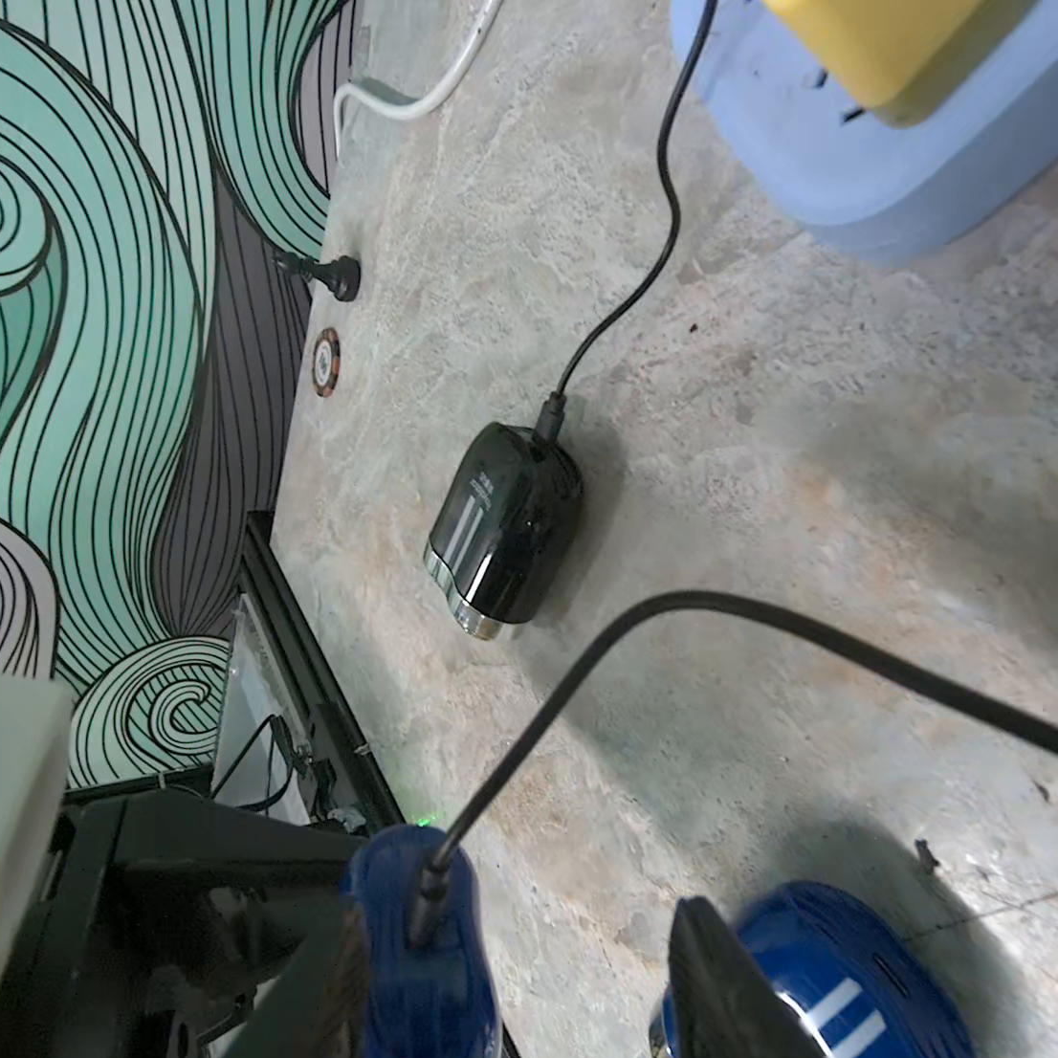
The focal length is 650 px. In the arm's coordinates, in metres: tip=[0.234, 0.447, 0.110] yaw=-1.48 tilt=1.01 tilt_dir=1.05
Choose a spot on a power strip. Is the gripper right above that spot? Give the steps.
Power strip: at (884, 188)
Spot straight below the gripper: (841, 806)
Offset right in the image ≈ 0.026 m
Offset up in the image ≈ 0.118 m
Image right, in the arm's axes = (cos(yaw), sin(yaw)) = (cos(-1.48), sin(-1.48)) = (0.091, -0.996)
Image up, in the arm's axes = (-sin(yaw), cos(yaw)) = (0.996, 0.091)
Move = offset right × image right + offset up × image up = 0.026 × (0.091, -0.996) + 0.118 × (0.996, 0.091) = (0.120, -0.015) m
Target = tip + move = (0.234, 0.447) + (0.120, -0.015) = (0.354, 0.432) m
Distance to move = √(0.120² + (-0.015)²) = 0.121 m
Lined up (within 0.02 m)? 0.121 ≥ 0.02, so no
